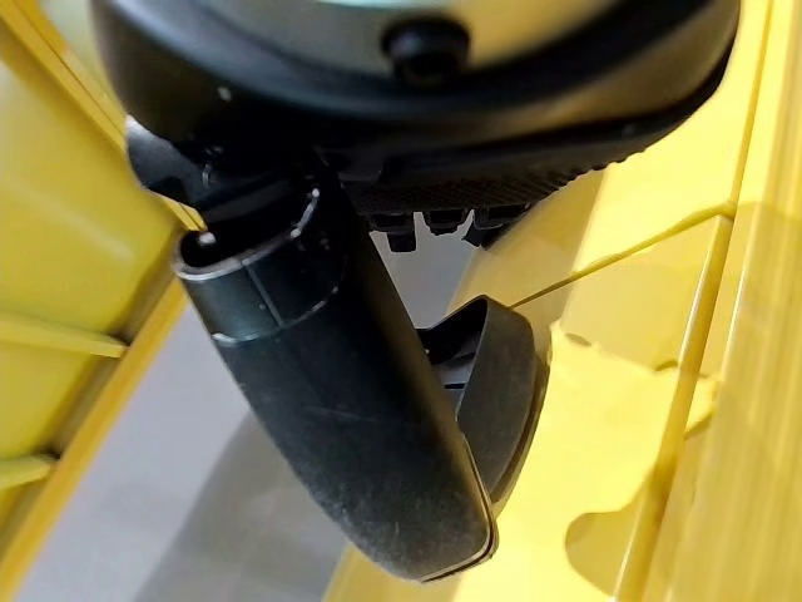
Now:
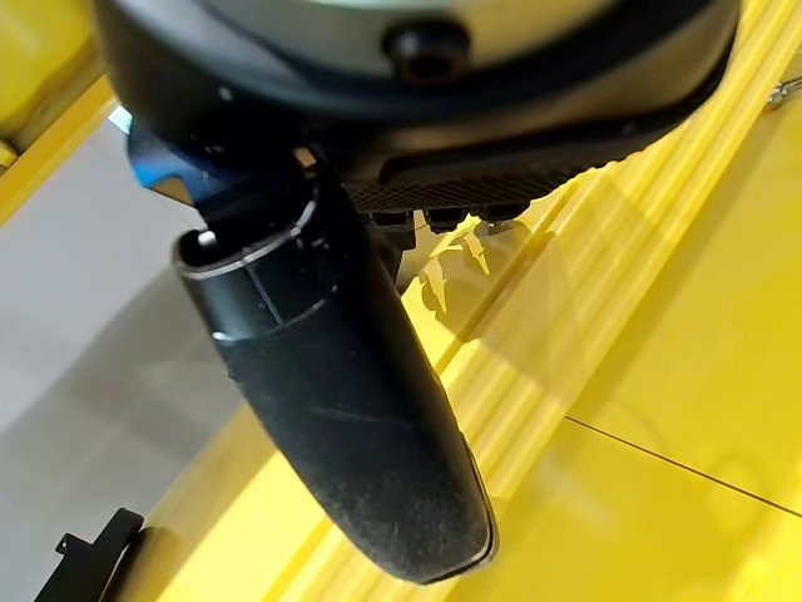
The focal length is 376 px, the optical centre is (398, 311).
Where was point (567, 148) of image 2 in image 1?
on the gripper
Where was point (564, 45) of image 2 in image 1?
on the gripper
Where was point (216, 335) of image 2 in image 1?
on the gripper
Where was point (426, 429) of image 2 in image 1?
on the gripper
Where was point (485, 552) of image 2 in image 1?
on the gripper
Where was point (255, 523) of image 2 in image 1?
out of view
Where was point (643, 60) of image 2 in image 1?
on the gripper
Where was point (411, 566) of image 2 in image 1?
on the gripper
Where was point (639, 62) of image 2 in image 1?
on the gripper
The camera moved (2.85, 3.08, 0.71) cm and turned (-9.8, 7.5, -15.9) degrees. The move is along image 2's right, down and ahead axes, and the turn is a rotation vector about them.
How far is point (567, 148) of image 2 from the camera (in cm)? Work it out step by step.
In image 1: it moves with the camera, so can't triangulate
Depth ~ 5.9 cm
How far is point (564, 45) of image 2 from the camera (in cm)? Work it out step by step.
In image 1: it moves with the camera, so can't triangulate
Depth ~ 4.6 cm
